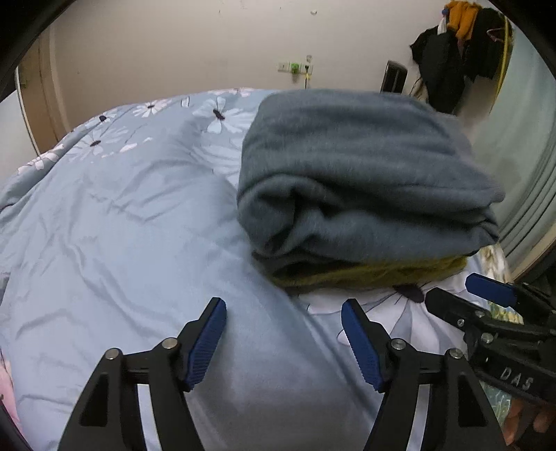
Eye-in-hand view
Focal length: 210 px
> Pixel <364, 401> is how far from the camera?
13.1 centimeters
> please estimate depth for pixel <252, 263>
17.0 centimeters
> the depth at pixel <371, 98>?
16.6 centimeters
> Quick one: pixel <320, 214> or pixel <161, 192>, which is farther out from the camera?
pixel <161, 192>
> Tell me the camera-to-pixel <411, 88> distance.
106.6 centimeters
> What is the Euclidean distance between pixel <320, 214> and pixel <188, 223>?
12.0 centimeters
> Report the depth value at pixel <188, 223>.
18.0 centimeters
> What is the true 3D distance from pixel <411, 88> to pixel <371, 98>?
164.1 centimeters
